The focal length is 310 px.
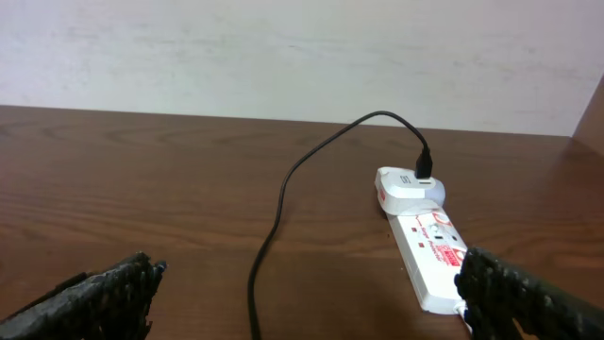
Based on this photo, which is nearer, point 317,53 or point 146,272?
point 146,272

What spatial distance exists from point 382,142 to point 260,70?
26.2 cm

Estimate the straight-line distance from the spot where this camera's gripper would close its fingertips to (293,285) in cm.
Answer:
21.0

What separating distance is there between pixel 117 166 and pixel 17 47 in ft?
1.128

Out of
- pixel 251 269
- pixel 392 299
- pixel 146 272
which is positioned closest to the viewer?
pixel 146 272

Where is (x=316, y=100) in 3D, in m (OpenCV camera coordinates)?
(0.034, -0.133, 0.600)

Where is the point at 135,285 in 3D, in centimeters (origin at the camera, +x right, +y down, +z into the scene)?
(-4.5, 3.2, 8.3)

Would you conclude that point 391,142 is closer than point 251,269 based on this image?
No

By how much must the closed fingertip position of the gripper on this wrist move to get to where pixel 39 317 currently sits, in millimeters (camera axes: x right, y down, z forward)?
(-50, -6, -36)

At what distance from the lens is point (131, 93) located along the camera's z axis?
0.596m

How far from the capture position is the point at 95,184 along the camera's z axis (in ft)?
1.351

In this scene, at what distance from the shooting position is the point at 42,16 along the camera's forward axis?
527mm

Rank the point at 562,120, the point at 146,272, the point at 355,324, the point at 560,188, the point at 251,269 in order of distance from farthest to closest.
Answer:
the point at 562,120
the point at 560,188
the point at 251,269
the point at 355,324
the point at 146,272

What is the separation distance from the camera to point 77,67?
57.2cm

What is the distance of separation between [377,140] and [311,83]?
0.164m

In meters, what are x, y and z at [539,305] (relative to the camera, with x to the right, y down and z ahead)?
(0.051, 0.029, 0.064)

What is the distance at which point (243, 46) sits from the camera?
1.794 feet

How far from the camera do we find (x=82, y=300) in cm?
6.7

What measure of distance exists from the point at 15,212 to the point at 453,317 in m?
0.486

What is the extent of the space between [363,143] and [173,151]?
1.075ft

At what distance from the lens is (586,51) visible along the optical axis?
21.36 inches

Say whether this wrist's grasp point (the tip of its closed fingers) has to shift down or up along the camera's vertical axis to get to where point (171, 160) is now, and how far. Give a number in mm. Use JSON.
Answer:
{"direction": "up", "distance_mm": 48}

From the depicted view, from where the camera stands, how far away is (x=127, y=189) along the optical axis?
40.5cm

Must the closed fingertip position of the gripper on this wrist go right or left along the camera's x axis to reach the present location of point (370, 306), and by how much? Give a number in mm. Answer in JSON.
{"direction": "right", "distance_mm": 65}

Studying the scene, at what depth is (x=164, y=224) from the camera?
0.352 metres

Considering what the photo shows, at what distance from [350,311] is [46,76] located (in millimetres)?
686

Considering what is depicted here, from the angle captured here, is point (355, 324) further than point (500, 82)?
No
